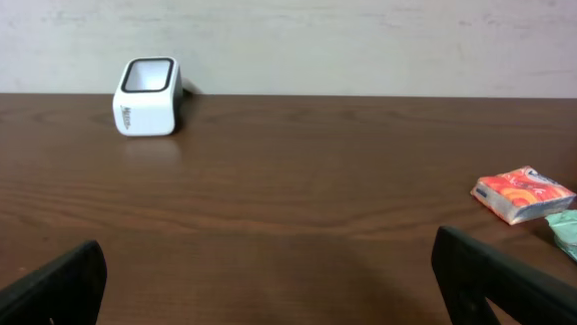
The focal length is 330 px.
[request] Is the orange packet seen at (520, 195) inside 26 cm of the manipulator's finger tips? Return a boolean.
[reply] false
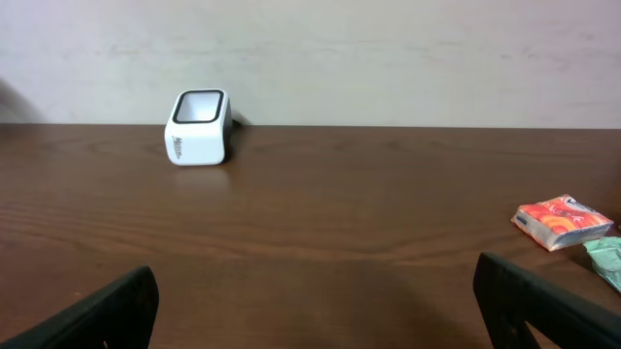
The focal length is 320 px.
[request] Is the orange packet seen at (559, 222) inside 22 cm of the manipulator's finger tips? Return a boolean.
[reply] false
